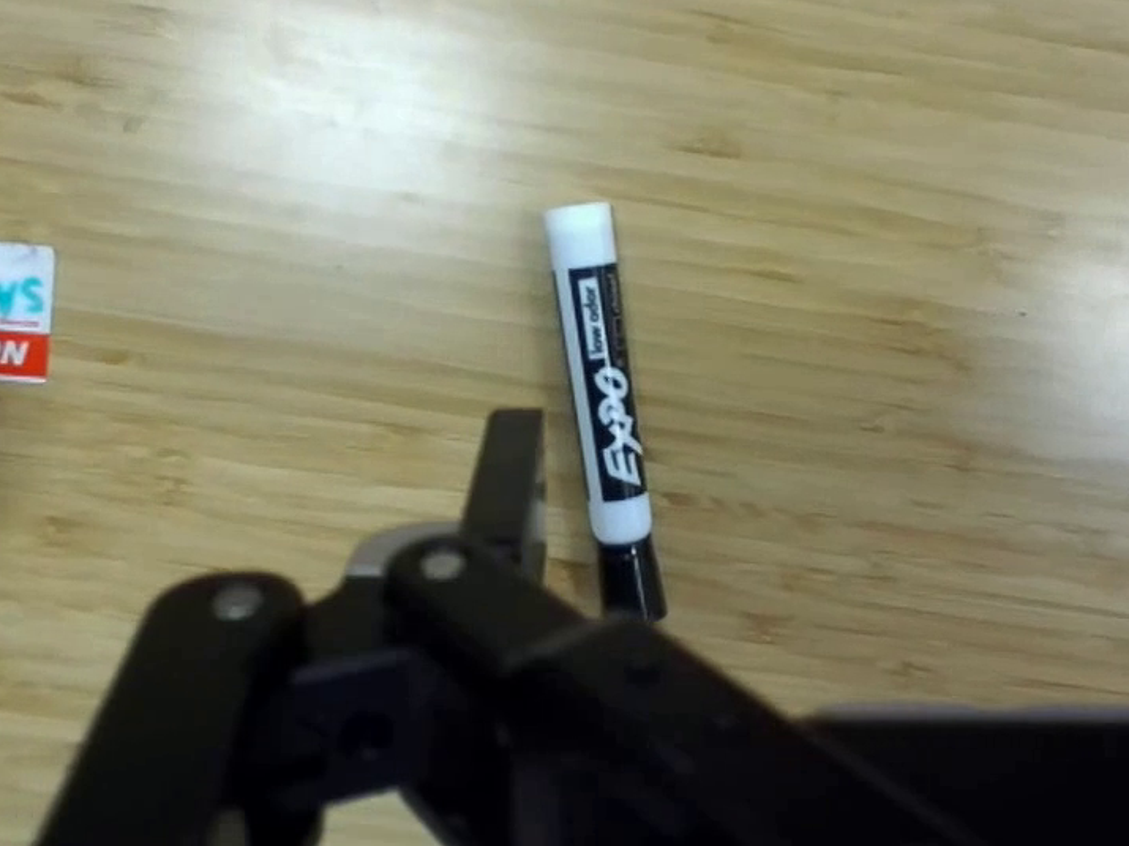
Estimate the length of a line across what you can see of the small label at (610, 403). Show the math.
True size ≈ 6.1 cm
Edges: (591, 268), (625, 499)
Apparent size = √((625 - 591)² + (499 - 268)²) = 233 px
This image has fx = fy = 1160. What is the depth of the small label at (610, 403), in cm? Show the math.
Distance = focal length · true size / apparent size = 1160 · 6.1 / 233 = 30.4 cm
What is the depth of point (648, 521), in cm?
30.8
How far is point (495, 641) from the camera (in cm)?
10.1
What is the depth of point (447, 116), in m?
0.313
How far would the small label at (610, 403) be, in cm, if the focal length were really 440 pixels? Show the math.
Distance = focal length · true size / apparent size = 440 · 6.1 / 233 = 11.5 cm
